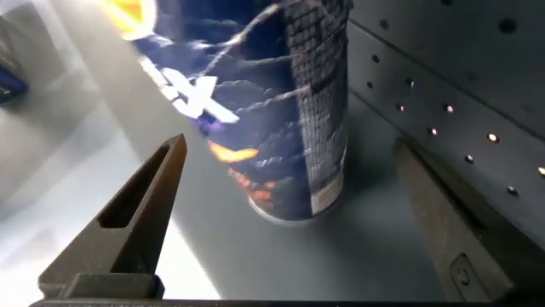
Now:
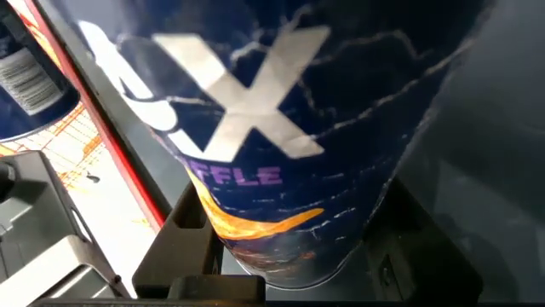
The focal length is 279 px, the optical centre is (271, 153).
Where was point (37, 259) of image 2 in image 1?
out of view
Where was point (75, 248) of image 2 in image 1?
out of view
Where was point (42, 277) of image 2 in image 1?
out of view
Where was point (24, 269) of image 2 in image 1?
out of view
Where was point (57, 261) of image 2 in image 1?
out of view
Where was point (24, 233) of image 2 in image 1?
out of view
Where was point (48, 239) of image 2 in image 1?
out of view
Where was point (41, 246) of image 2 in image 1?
out of view
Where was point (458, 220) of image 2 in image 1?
out of view
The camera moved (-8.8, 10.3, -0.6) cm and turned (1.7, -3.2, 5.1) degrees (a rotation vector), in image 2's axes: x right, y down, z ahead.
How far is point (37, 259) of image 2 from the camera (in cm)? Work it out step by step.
Same point in image 1: out of view, so can't triangulate
Depth ≈ 34.2 cm
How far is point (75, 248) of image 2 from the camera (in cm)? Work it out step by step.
Same point in image 1: out of view, so can't triangulate
Depth ≈ 34.5 cm
